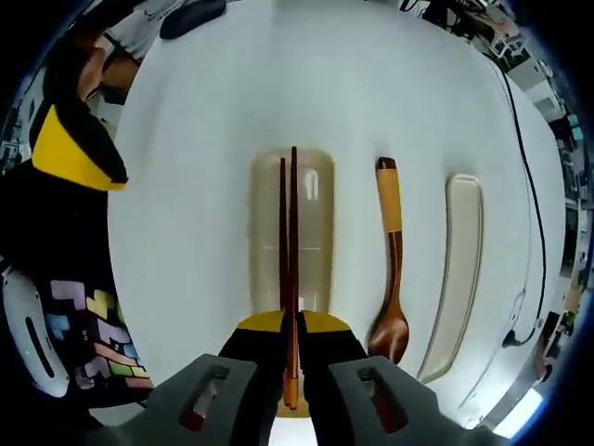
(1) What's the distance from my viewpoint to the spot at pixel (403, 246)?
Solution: Approximately 136 mm.
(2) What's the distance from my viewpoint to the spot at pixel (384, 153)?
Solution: Approximately 134 mm.
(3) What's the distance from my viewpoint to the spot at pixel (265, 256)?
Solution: Approximately 138 mm.
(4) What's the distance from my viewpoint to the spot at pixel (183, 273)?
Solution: Approximately 142 mm.
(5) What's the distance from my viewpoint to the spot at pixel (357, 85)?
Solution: Approximately 132 mm.
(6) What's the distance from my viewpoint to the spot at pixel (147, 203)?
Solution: Approximately 141 mm.
